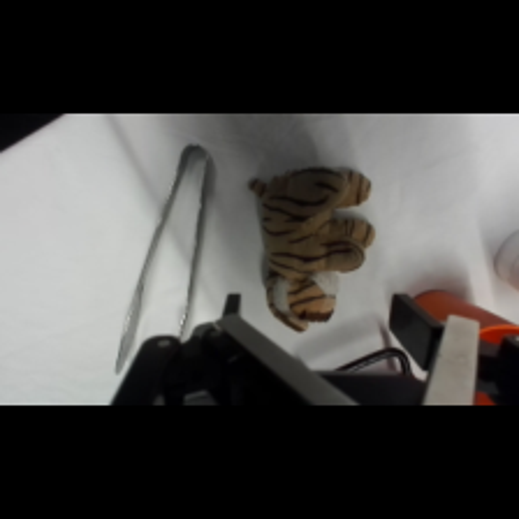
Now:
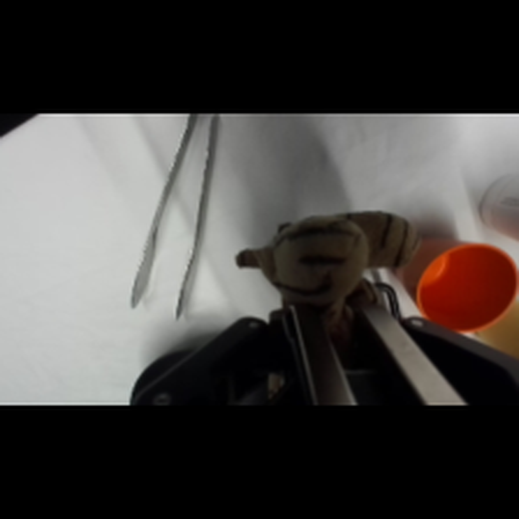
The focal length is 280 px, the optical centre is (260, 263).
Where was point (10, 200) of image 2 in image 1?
out of view
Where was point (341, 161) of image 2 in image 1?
[351, 213]
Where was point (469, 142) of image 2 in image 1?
[488, 195]
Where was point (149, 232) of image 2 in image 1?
[134, 289]
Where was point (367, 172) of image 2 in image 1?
[379, 226]
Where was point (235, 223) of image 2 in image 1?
[232, 279]
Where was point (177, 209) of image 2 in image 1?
[166, 264]
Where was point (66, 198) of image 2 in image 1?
[34, 252]
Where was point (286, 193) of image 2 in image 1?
hidden
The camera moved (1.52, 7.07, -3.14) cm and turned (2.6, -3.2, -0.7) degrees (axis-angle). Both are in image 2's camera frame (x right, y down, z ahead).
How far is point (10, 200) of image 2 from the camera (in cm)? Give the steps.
Same point in image 1: out of view, so can't triangulate
Depth by eye ≈ 30.9 cm
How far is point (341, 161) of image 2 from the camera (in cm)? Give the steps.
Same point in image 1: (351, 213)
Lens distortion: small
Corrected for the turn = (351, 213) rotated by (-2.6, 3.2, 0.7) degrees = (368, 226)
Disparity in y = 226 - 161 = 65 px
Pixels from centre = 226 - 263 = -37 px
Depth = (focal length * move down - pixels from centre * move ahead) / disparity = (280 * 7.07 - (-37) * (-3.14)) / 65 = (1979.6 - 116.18) / 65 = 1863.42 / 65 = 28.7 cm
